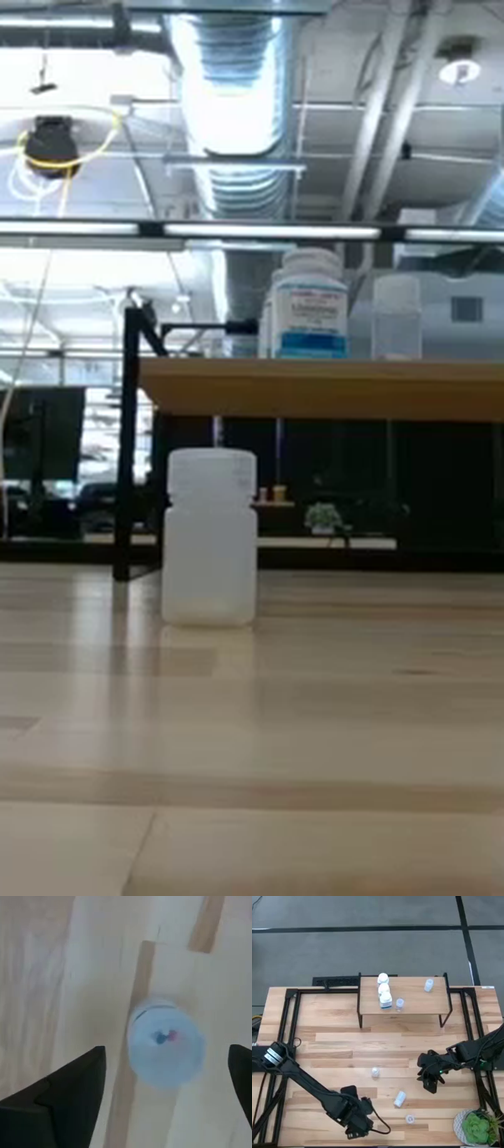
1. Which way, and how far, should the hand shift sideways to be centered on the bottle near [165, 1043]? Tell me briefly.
Looks like 0.2cm left.
